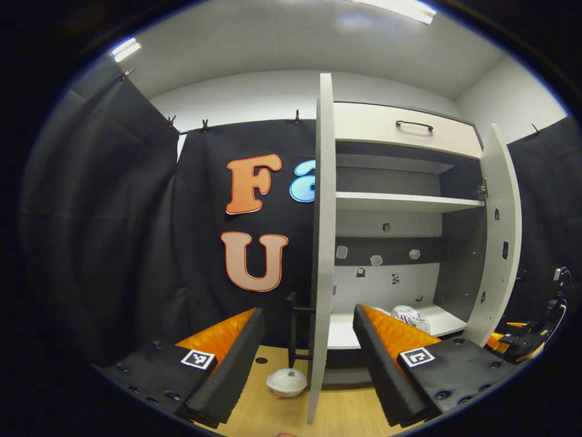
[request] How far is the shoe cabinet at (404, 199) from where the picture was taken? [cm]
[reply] 42.4 centimetres
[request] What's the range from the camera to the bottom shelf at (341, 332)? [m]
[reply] 0.471 metres
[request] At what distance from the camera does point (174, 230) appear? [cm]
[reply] 80.4 centimetres
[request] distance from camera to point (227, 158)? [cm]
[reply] 90.0 centimetres
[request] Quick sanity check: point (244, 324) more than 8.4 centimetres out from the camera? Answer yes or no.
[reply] yes
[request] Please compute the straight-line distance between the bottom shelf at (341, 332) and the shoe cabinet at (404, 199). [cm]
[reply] 46.7 centimetres
